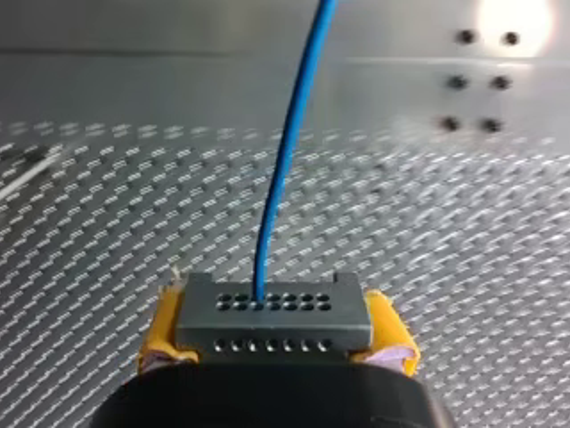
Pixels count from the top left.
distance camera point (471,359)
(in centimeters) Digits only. 48.5
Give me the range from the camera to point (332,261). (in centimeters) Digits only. 44.8
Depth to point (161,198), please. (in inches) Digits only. 16.9
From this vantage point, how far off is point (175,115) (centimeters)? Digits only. 40.3
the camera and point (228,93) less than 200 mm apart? No
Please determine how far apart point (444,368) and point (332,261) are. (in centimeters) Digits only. 15.1
